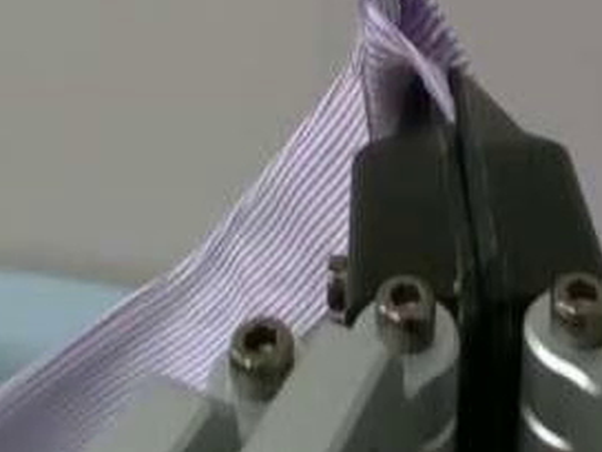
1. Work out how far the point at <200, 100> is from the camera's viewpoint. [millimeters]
806 millimeters
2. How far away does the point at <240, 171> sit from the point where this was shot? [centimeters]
81.7 centimeters
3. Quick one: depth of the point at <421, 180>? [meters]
0.116 meters
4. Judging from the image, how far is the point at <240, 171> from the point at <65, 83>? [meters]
0.252 meters
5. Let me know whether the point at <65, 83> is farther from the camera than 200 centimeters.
no
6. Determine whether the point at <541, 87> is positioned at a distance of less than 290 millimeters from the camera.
no
